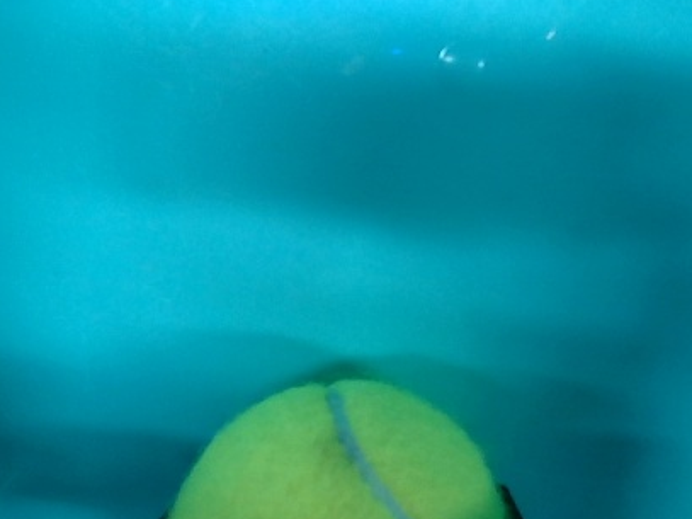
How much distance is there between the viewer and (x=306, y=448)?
0.392 feet

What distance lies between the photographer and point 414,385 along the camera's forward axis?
5.91 inches

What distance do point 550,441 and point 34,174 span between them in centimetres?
12.9

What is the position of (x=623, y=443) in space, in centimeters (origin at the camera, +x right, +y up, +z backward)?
(6.6, -4.4, -15.0)

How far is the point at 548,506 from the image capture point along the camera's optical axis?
0.519 ft

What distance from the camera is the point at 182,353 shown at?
15.3cm

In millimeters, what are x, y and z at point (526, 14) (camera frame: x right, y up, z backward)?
(34, 46, -122)

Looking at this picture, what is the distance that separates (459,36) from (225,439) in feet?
0.29

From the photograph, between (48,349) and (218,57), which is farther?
(48,349)

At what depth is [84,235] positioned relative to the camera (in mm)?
146

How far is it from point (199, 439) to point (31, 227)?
62mm

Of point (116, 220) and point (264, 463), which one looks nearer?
point (264, 463)

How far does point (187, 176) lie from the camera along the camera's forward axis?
139 mm

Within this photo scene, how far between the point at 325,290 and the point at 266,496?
0.153 ft

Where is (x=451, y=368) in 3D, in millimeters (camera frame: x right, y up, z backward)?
(24, -25, -148)

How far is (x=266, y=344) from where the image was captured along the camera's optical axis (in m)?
0.15

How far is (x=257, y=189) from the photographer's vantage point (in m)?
0.14

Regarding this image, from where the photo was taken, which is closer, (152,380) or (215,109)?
(215,109)

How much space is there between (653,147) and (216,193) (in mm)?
89

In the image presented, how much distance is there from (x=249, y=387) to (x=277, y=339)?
1.5cm

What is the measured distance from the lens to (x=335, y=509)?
11.0 cm
